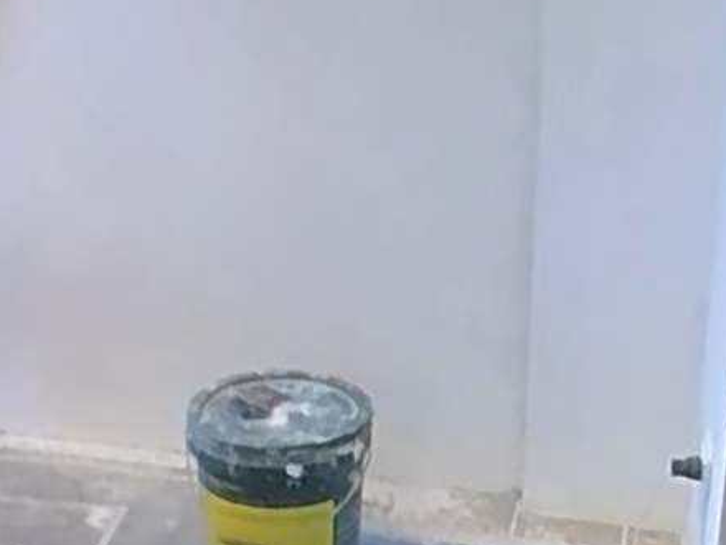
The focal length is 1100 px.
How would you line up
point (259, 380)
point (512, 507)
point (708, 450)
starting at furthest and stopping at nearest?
point (512, 507) → point (259, 380) → point (708, 450)

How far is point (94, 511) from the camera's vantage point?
1961mm

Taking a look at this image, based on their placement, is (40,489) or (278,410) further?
(40,489)

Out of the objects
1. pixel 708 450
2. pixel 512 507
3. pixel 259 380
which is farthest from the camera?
pixel 512 507

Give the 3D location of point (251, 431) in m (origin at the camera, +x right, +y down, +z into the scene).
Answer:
(-0.167, 0.239, 1.642)

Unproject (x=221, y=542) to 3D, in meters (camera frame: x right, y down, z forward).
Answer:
(-0.220, 0.422, 1.706)

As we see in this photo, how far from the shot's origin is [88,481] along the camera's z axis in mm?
2080

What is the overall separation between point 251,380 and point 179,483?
367 millimetres

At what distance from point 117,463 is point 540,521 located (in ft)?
2.639

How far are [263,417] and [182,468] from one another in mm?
454

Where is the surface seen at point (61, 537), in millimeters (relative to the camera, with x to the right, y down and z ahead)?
(-531, 467, 1911)

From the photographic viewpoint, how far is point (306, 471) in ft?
5.223

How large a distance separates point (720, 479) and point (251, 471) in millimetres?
672

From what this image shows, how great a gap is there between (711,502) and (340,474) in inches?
21.20

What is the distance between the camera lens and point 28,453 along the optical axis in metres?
2.167

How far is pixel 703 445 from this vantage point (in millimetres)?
1605

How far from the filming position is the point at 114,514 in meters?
1.944

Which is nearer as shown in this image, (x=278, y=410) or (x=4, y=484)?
(x=278, y=410)

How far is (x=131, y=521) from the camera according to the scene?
1.955 meters

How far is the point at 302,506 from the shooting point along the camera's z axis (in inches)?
64.62

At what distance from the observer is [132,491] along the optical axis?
6.732ft

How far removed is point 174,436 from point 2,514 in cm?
35.0
